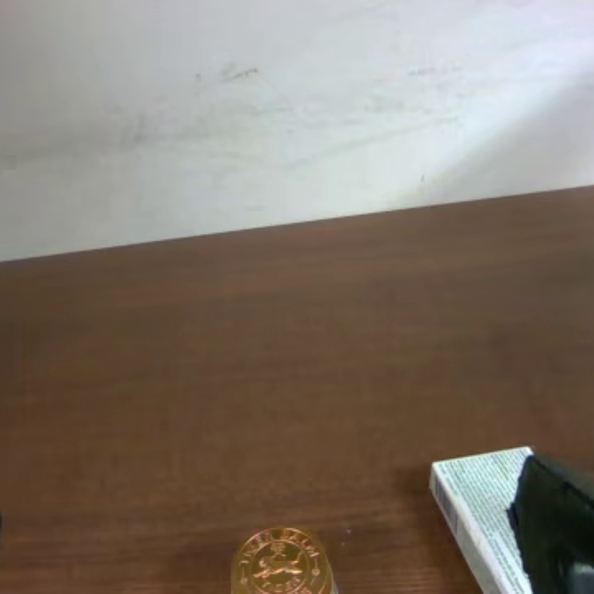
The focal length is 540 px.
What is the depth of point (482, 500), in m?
0.245
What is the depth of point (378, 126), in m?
0.561
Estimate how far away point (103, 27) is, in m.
0.520
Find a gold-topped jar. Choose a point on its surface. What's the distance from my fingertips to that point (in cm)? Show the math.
Where the fingertips would meet: at (256, 488), depth ~ 9.5 cm
Gold-topped jar: at (282, 566), depth ~ 20.4 cm
Ahead = object depth - fingertip depth = 20.4 - 9.5 = 10.9 cm
Right of the fingertips ~ 0.9 cm
Down from the fingertips ~ 6.9 cm
Straight-line distance = sqrt(ahead**2 + right**2 + down**2) = sqrt(10.9**2 + 0.9**2 + 6.9**2) = 12.9 cm
